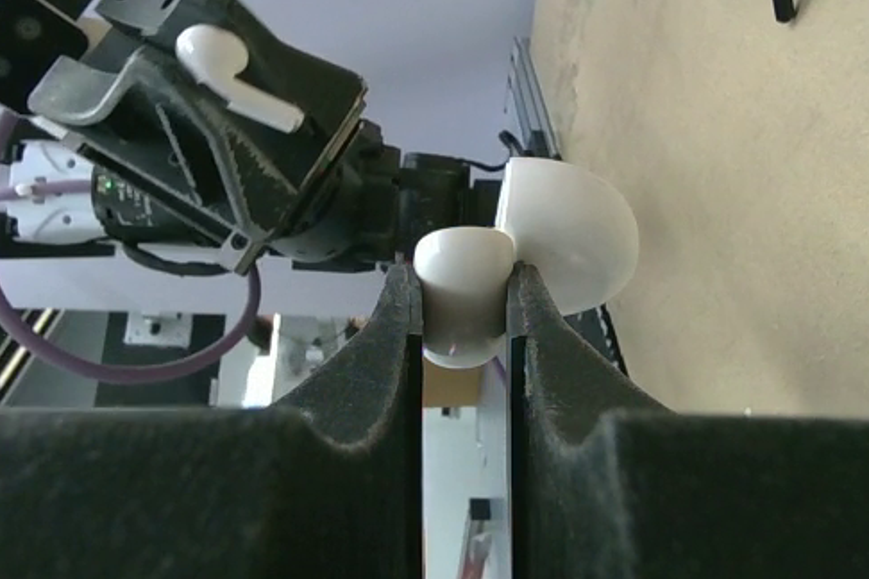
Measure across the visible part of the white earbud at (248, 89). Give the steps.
Actual size ≈ 3.2 cm
Edge pixels: (187, 29), (290, 131)
Size in pixels = √((290 − 187)² + (131 − 29)²) = 145 px
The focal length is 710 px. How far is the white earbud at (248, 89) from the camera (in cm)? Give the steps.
Depth = focal length × actual size / size in pixels = 710 × 3.2 / 145 = 15.7 cm
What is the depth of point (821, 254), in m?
0.217
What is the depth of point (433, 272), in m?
0.133
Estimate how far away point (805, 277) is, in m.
0.226
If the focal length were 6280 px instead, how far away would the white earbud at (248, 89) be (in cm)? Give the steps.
Depth = focal length × actual size / size in pixels = 6280 × 3.2 / 145 = 138.6 cm
